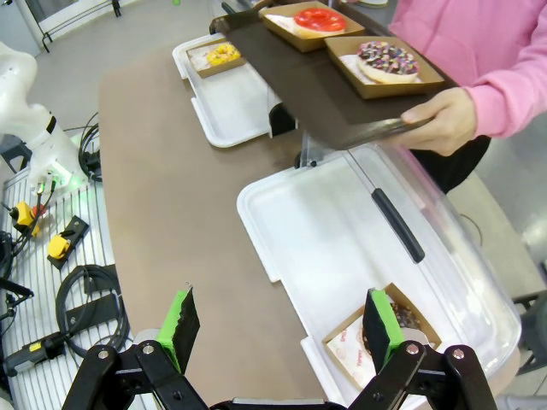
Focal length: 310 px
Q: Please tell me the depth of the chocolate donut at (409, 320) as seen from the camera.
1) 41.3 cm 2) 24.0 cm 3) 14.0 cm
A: 1)
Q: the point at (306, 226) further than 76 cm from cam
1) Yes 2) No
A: 2)
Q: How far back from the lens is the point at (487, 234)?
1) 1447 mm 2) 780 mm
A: 1)
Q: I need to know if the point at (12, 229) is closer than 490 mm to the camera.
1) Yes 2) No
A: 2)
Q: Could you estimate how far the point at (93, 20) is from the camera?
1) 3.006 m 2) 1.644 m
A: 1)
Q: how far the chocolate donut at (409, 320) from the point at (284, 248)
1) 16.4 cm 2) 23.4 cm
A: 2)
